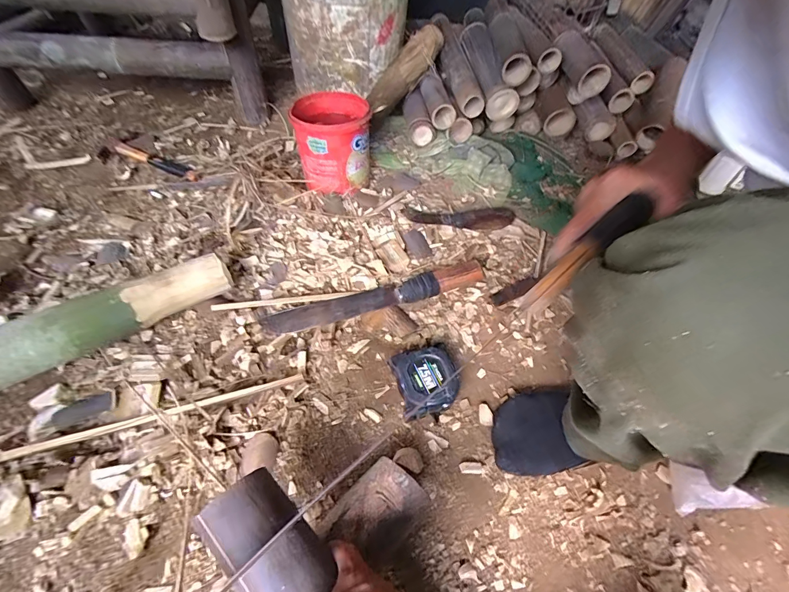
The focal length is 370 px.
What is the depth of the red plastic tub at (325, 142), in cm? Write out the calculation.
Edges: (329, 90), (329, 194)
Physical size across the line of sight ≈ 19.9 cm
Apparent size = 194 - 90 = 104 px
Distance from the camera = focal length * physical size / apparent size = 370 * 19.9 / 104 = 70.8 cm
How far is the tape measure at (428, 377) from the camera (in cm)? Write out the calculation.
Edges: (414, 348), (436, 416)
Physical size across the line of sight ≈ 9.6 cm
Apparent size = sqrt((436 - 414)^2 + (416 - 348)^2) = 71 px
Distance from the camera = focal length * physical size / apparent size = 370 * 9.6 / 71 = 50.0 cm
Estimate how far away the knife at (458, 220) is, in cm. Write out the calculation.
Edges: (407, 219), (515, 218)
Physical size across the line of sight ≈ 20.8 cm
Apparent size = sqrt((515 - 407)^2 + (219 - 218)^2) = 108 px
Distance from the camera = focal length * physical size / apparent size = 370 * 20.8 / 108 = 71.3 cm
